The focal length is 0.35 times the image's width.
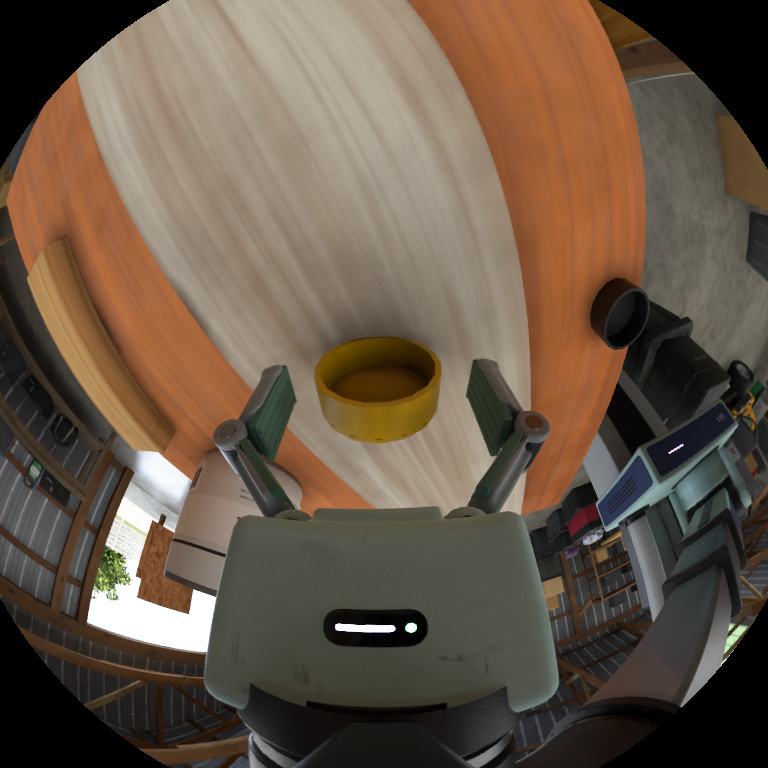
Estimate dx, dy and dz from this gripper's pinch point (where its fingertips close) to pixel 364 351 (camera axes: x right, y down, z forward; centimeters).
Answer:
(-1.0, -1.8, 2.2)

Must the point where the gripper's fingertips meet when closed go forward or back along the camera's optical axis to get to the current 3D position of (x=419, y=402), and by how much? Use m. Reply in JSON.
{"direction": "back", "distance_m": 0.024}

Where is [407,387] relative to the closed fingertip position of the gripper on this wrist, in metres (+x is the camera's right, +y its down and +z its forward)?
(0.015, 0.004, 0.010)

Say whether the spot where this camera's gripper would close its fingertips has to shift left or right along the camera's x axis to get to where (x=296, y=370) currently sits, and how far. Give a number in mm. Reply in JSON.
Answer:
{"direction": "left", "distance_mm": 57}

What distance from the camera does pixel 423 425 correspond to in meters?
0.124

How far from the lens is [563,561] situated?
4.085 metres

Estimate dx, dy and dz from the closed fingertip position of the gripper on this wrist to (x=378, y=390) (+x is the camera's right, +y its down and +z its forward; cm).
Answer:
(-0.1, 0.5, 0.9)

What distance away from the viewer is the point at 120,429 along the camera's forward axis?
234 millimetres

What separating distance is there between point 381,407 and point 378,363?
6.3 centimetres

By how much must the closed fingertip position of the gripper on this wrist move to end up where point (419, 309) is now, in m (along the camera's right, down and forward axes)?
(0.022, -0.040, 0.008)

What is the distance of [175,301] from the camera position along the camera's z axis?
0.558ft

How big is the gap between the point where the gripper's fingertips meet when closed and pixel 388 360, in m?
0.030

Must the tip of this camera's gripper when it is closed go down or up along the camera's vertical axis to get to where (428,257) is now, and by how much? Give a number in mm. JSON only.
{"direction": "up", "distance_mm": 63}

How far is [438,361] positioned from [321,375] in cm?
5.9

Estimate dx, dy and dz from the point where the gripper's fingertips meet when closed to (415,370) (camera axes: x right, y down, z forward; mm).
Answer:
(21, -6, 21)

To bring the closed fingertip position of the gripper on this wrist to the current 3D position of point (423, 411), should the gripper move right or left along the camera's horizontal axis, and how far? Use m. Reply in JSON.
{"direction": "right", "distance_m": 0.020}

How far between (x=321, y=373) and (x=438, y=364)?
0.193ft

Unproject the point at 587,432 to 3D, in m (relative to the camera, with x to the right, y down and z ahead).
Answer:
(0.291, 0.069, 0.297)

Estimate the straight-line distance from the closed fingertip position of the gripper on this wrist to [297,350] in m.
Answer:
0.062

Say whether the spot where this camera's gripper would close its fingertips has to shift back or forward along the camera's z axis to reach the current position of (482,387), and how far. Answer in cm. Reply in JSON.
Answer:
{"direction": "back", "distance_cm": 2.0}
